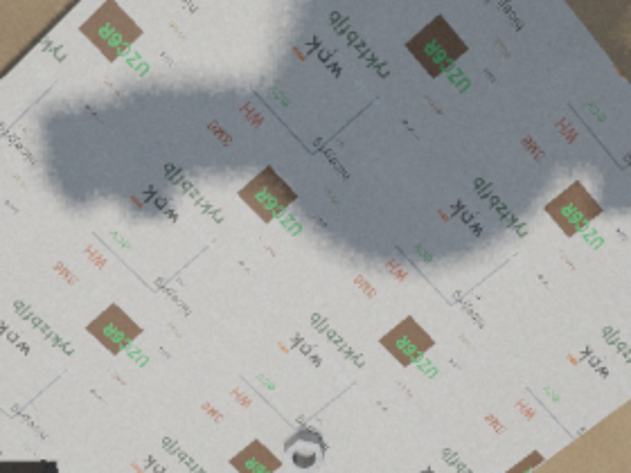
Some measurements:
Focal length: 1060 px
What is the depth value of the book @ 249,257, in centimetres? 26.2
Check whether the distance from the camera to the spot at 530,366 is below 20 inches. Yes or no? Yes
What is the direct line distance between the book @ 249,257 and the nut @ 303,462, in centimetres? 5.8
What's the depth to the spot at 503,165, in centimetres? 25.6
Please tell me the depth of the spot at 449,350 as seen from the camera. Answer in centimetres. 27.2
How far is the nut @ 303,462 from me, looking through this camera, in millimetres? 278
